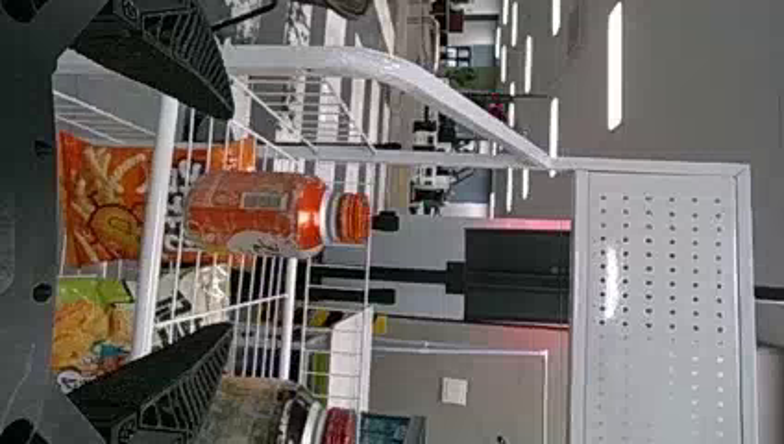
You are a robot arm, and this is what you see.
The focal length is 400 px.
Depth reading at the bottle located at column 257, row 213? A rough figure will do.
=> About 282 millimetres.
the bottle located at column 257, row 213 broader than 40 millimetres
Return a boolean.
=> True
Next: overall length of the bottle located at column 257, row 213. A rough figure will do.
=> About 133 millimetres.
